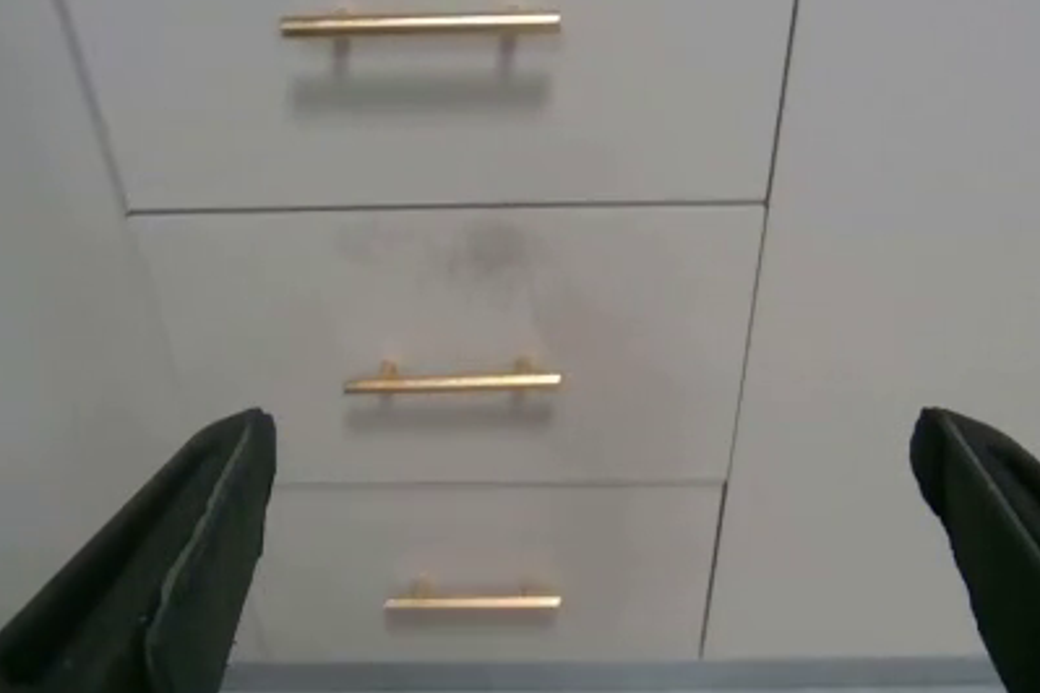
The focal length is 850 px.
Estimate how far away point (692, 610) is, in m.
0.804
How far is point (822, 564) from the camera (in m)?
0.764
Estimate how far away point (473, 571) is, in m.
0.761
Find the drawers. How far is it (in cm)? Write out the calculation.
Position in the image: (449, 324)
Endpoints: (175, 354), (743, 345)
Size in the image = sqrt((743 - 175)**2 + (354 - 345)**2) = 568 px
True size ~ 41.2 cm
Depth = focal length * true size / size in the image = 850 * 41.2 / 568 = 61.7 cm
